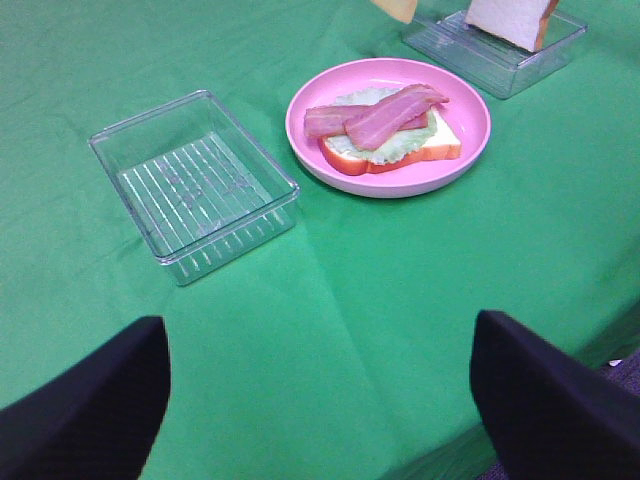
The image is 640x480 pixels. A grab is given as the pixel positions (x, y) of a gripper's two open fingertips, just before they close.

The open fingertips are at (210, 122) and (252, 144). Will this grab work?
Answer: No

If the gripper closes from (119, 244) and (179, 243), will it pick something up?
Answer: No

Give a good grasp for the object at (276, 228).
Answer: [[239, 176], [281, 158]]

